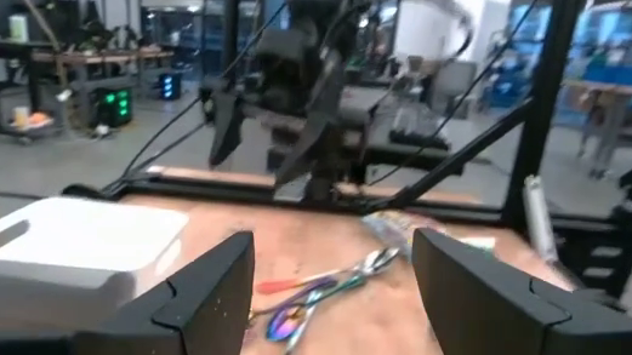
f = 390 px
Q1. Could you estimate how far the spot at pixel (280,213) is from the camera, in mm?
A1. 704 millimeters

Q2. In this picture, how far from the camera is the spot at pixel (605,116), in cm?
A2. 426.4 centimeters

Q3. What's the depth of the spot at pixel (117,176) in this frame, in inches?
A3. 121.3 inches

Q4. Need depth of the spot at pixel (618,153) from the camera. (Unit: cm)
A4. 447.2 centimeters

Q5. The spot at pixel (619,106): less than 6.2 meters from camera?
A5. Yes

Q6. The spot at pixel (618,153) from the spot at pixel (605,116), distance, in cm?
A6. 50.6 centimeters

